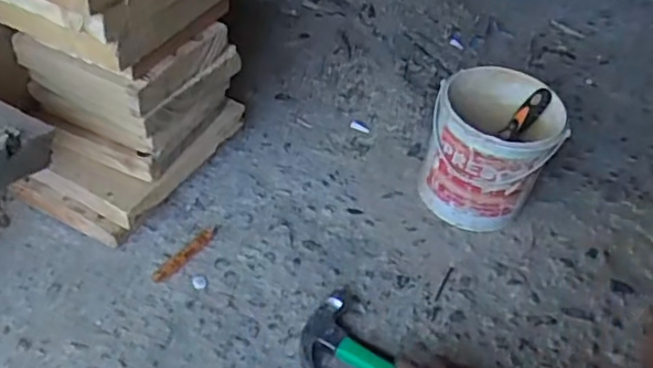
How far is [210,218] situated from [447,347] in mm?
384

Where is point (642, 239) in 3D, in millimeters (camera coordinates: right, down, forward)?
(500, 87, 1028)

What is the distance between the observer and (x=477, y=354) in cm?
83.3

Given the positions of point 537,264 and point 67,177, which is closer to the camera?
point 67,177

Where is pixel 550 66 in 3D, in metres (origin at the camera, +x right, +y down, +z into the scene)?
(0.497, -0.259, 1.429)

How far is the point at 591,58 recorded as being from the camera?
1493 mm

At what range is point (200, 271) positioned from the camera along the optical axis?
87.3cm

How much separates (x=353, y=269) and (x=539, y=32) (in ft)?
2.940

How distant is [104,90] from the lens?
2.587ft

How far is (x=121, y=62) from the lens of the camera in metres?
0.713

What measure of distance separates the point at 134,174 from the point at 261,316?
26.4cm

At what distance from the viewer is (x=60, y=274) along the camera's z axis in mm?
847

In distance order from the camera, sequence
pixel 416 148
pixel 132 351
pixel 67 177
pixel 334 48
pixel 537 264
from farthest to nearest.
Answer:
1. pixel 334 48
2. pixel 416 148
3. pixel 537 264
4. pixel 67 177
5. pixel 132 351

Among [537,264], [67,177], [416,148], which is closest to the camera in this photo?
[67,177]

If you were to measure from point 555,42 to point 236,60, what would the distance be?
891 mm

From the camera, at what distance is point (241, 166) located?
104.5 cm

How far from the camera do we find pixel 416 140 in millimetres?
1120

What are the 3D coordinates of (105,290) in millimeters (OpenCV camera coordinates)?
(-293, 140, 839)

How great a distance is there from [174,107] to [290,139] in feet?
0.982

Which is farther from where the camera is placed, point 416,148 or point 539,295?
point 416,148

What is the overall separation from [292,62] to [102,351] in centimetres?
67.9

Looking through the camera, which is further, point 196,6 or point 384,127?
point 384,127

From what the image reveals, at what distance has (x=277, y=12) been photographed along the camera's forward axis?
4.301ft
